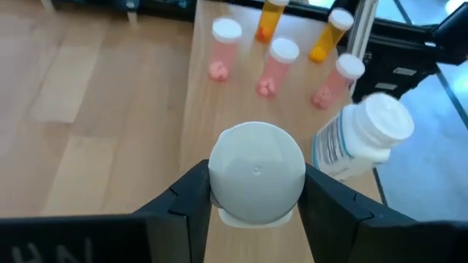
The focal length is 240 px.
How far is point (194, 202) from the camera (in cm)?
6.8
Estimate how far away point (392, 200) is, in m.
1.165
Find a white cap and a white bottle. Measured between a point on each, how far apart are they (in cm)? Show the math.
White cap: at (256, 164), depth ≈ 9.4 cm
White bottle: at (353, 142), depth ≈ 18.2 cm
Offset in the image plane ≈ 8.3 cm
Depth offset = 18.2 − 9.4 = 8.8 cm
Total distance = √(offset in the image plane² + depth offset²) = √(8.3² + 8.8²) = 12.1 cm
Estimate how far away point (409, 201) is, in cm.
117.5
